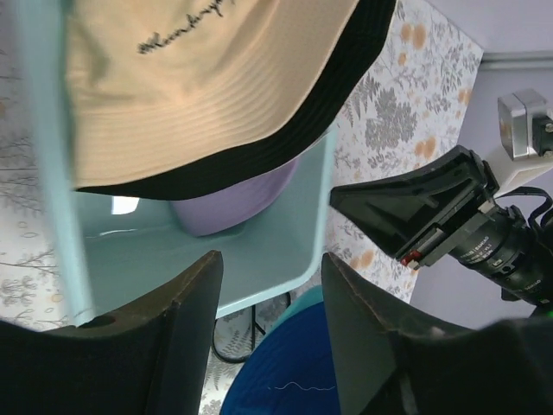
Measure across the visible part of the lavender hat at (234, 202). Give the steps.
Real size ~ 11.2 cm
Opposite edges: (181, 221), (287, 184)
Size in pixels = sqrt((287 - 181)**2 + (221 - 184)**2) = 112 px
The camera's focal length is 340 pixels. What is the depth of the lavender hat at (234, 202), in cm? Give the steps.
Distance from the camera = focal length * real size / size in pixels = 340 * 11.2 / 112 = 34.0 cm
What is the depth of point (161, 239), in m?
0.35
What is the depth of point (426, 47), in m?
0.59
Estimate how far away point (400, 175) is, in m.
0.30
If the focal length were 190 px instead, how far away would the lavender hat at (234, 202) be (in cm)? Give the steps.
Distance from the camera = focal length * real size / size in pixels = 190 * 11.2 / 112 = 19.0 cm
